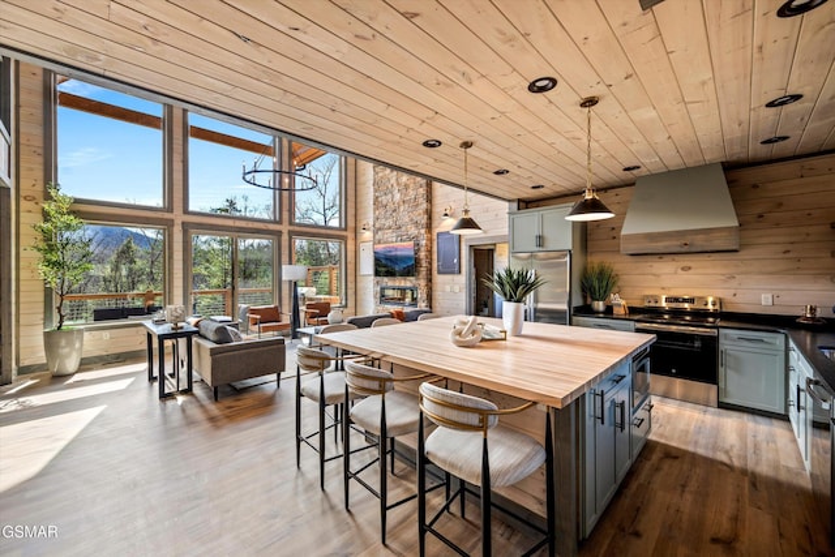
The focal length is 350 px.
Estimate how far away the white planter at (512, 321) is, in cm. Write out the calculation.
Endpoints: (513, 302), (513, 336)
Real size: about 25.1 cm
Apparent size = 336 - 302 = 34 px
Depth = focal length * real size / apparent size = 350 * 25.1 / 34 = 258.4 cm
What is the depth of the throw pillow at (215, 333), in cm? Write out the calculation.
Endpoints: (197, 327), (232, 339)
Real size: about 41.8 cm
Apparent size = sqrt((232 - 197)^2 + (339 - 327)^2) = 37 px
Depth = focal length * real size / apparent size = 350 * 41.8 / 37 = 395.4 cm
